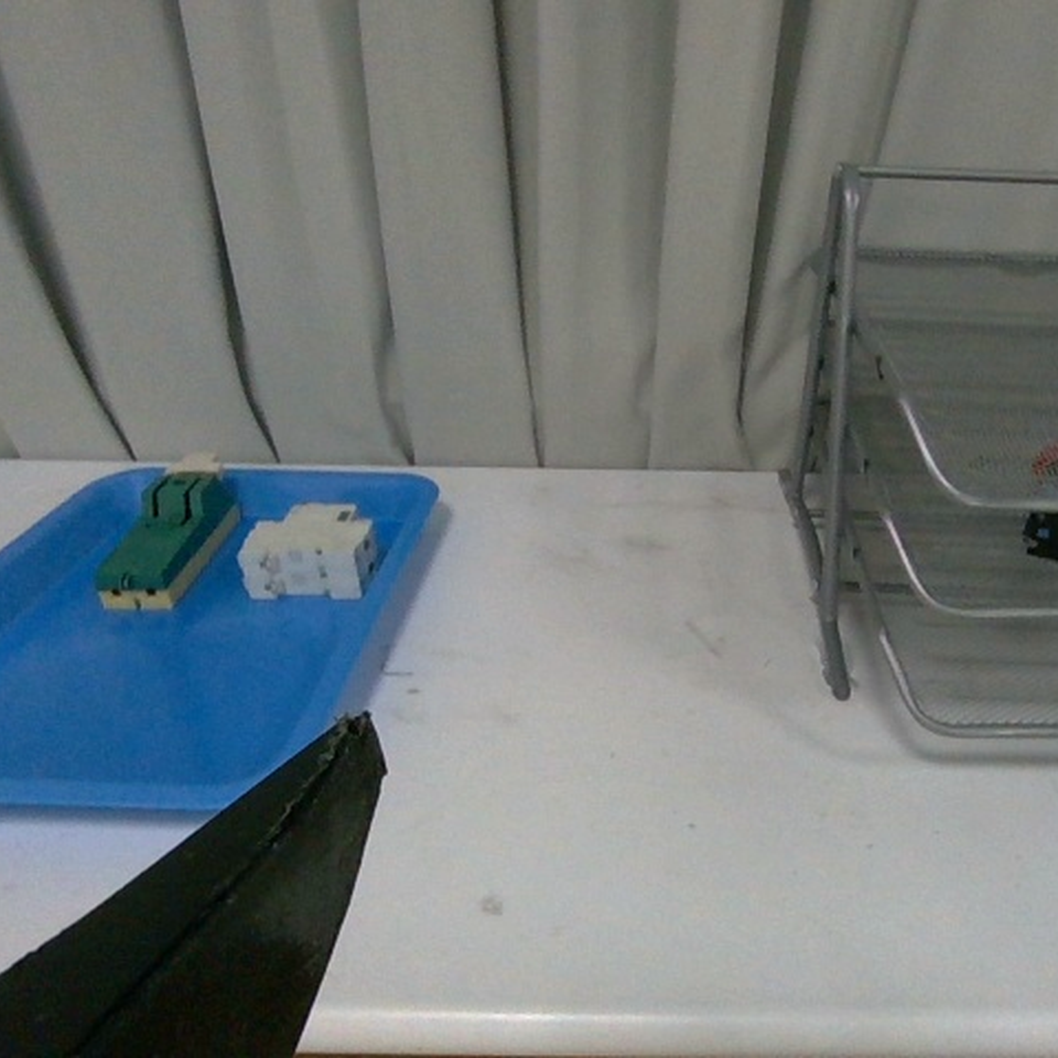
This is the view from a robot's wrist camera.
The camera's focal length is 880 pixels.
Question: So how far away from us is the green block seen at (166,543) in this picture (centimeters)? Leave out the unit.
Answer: 57.5

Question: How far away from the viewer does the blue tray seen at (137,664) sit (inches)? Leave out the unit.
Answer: 20.4

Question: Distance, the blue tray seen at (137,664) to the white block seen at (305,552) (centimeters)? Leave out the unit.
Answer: 11.5

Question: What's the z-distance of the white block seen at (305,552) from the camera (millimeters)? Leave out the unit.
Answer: 557

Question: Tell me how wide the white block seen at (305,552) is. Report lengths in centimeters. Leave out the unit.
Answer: 8.5

